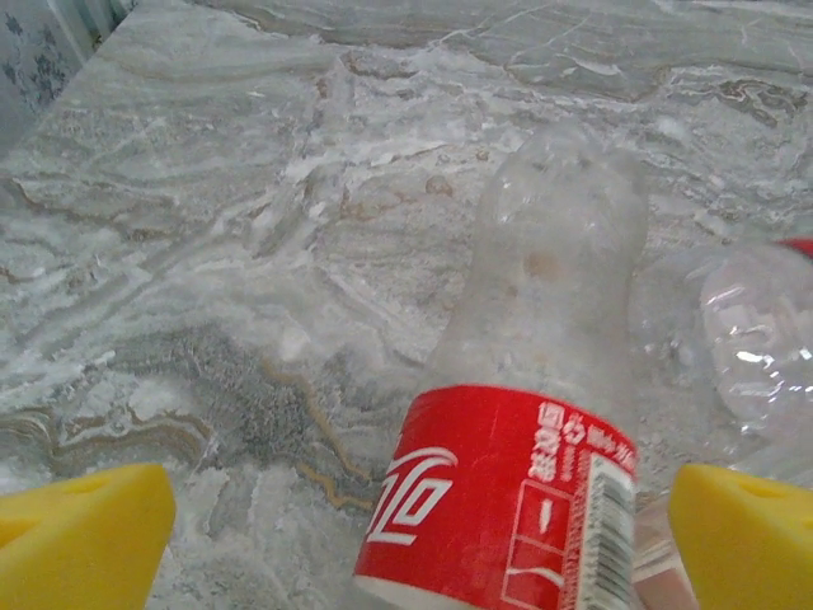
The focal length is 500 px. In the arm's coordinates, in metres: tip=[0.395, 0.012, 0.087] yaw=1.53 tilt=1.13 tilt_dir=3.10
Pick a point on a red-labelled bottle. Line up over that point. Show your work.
Red-labelled bottle: pixel (508, 489)
Going straight down, the gripper lands at: (419, 508)
Gap right in the image ~ 0.017 m
Gap up in the image ~ 0.002 m
Image right, in the arm's axes = (cos(yaw), sin(yaw)) = (cos(1.53), sin(1.53)) = (0.041, 0.999)
Image up, in the arm's axes = (-sin(yaw), cos(yaw)) = (-0.999, 0.041)
Move = gap right * image right + gap up * image up = 0.017 * (0.041, 0.999) + 0.002 * (-0.999, 0.041) = (-0.001, 0.017) m
Goal = tip + move = (0.395, 0.012) + (-0.001, 0.017) = (0.394, 0.029) m
Length of the move = sqrt((-0.001)**2 + 0.017**2) = 0.017 m
Lined up before moving (within 0.02 m)? 0.017 < 0.02, so yes
